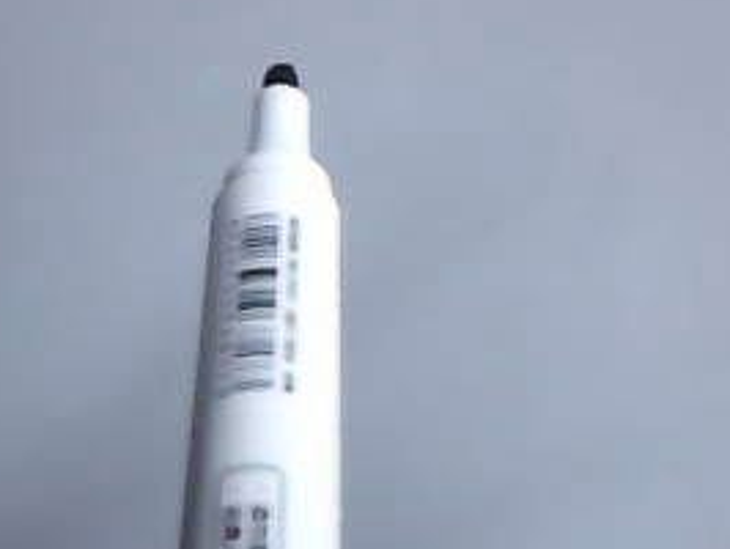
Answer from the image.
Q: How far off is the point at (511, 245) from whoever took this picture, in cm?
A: Around 41.0 centimetres
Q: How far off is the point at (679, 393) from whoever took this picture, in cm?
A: Around 40.5 centimetres
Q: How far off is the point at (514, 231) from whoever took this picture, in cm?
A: Around 40.7 centimetres
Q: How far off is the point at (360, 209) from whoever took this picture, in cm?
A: Around 42.9 centimetres
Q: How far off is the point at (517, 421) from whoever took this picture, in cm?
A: Around 43.5 centimetres
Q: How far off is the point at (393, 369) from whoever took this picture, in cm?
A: Around 44.8 centimetres
